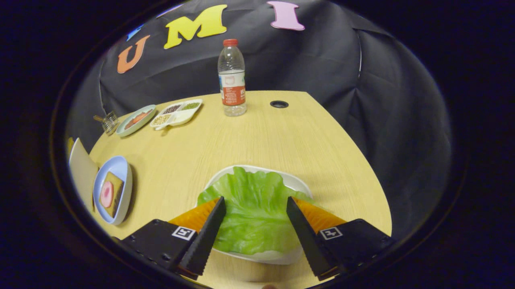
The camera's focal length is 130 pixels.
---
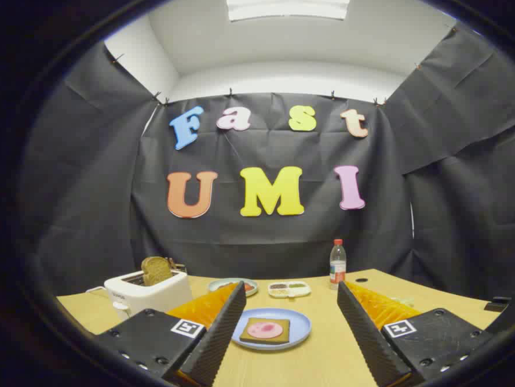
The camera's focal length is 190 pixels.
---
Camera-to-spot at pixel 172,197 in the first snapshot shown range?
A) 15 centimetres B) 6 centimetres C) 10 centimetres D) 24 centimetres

A

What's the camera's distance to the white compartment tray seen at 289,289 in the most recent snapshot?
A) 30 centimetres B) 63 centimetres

B

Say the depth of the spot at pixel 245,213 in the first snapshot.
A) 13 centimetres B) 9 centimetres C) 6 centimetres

A

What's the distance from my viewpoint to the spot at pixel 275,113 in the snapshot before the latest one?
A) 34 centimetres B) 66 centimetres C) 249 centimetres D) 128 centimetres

A

